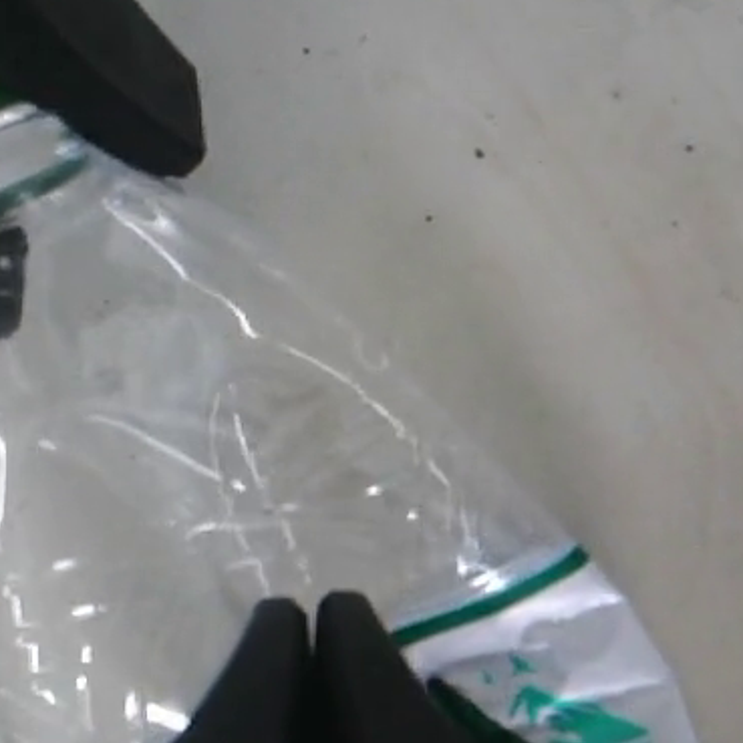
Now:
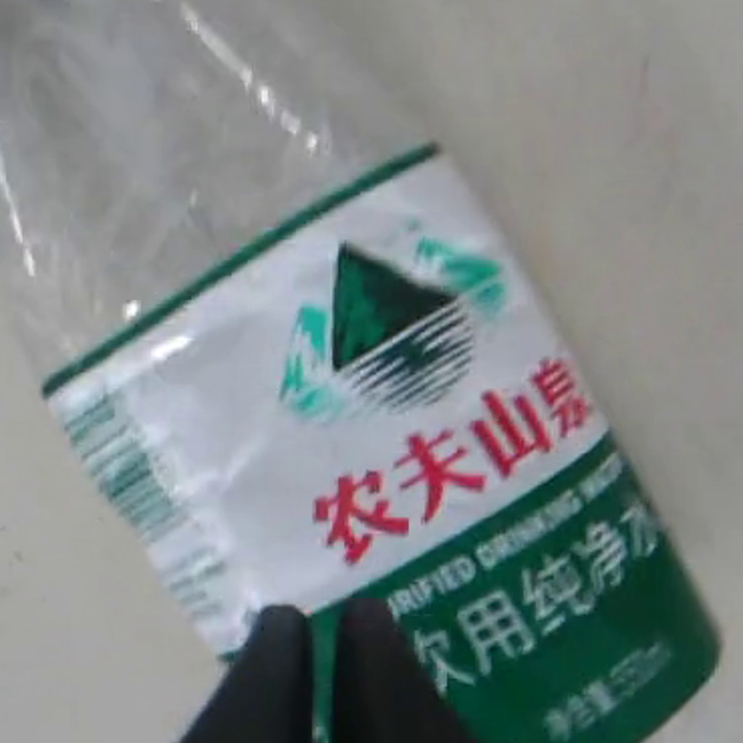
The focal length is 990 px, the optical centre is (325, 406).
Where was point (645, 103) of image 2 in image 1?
out of view
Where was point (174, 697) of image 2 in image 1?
out of view
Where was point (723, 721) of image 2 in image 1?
out of view
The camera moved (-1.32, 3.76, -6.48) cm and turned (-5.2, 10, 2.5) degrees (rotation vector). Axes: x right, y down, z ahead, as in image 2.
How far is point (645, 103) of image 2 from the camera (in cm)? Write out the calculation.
Match in image 1: out of view, so can't triangulate
Estimated depth: about 16.7 cm
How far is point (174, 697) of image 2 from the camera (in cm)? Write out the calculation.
Match in image 1: out of view, so can't triangulate
Estimated depth: about 21.8 cm
